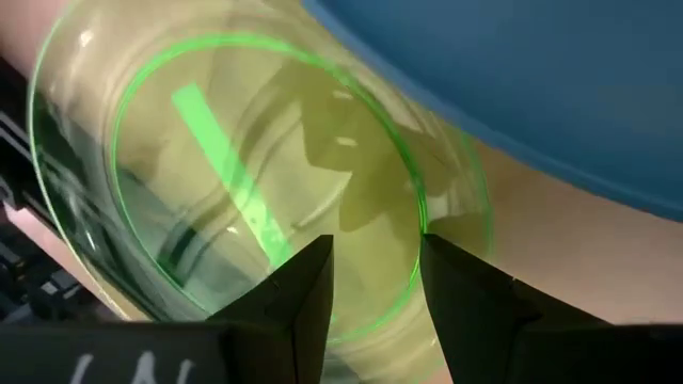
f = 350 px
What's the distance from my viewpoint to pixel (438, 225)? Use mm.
That's 105 mm.

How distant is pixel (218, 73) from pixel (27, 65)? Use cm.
Around 11.6 cm, point to point.

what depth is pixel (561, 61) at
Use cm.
About 6.3 cm.

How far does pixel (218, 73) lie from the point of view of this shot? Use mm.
Its depth is about 113 mm.

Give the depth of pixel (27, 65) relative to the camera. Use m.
0.158 m.

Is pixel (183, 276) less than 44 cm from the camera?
Yes

